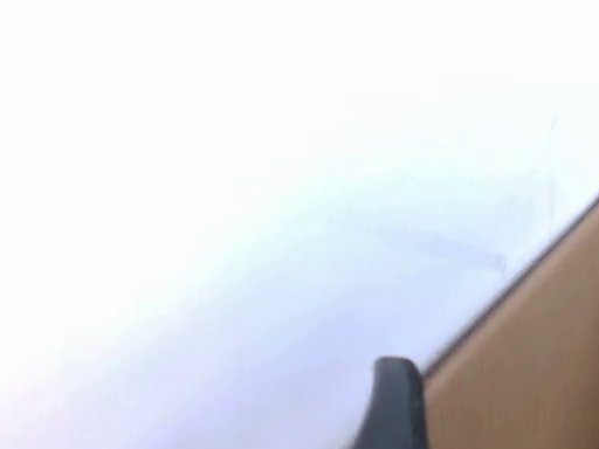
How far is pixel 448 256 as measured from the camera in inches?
12.52

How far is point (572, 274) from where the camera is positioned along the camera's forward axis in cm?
34.5

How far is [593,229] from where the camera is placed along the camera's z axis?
353 mm

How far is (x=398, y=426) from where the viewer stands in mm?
87

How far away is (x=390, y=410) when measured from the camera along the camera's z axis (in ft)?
0.299

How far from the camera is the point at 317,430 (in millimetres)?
275

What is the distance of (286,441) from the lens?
10.48 inches

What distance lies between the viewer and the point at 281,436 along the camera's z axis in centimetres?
26.5

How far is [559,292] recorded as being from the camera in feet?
1.120
